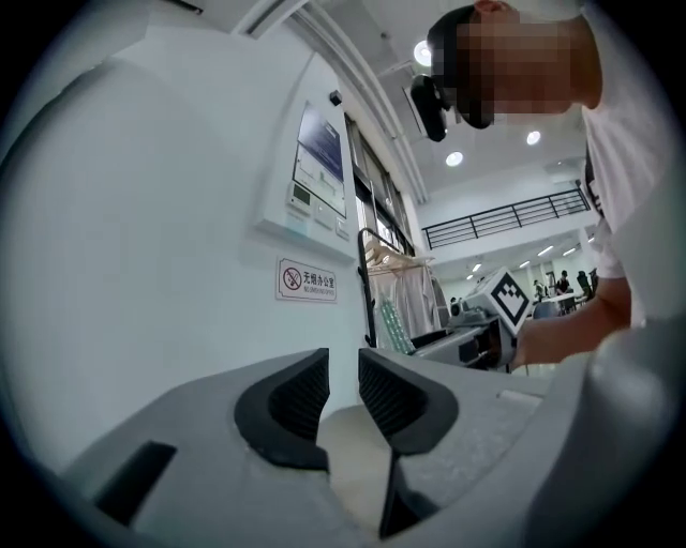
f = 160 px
Input: Estimate how far from the lens pixel (259,181) is. Round it. Write numbers in words.
Output: Forty centimetres
Input: Quick one: depth of pixel (346,226)? Round it. Write numbers in words.
Output: Sixty-seven centimetres
Input: Give the depth of pixel (376,374) relative to the camera. Round it. Write numbers in words.
Output: Nine centimetres
